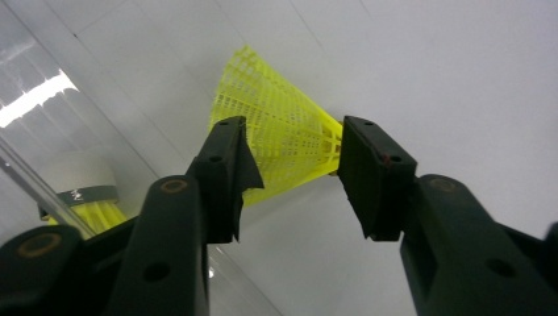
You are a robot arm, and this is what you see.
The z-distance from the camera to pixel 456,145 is 16.6 cm.
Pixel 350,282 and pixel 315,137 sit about 9.5 cm from each other.
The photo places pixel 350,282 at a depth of 16.4 cm.
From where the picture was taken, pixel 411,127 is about 15.8 cm away.
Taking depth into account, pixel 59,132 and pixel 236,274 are 10.8 cm apart.
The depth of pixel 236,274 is 15.0 cm.
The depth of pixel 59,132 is 12.6 cm.
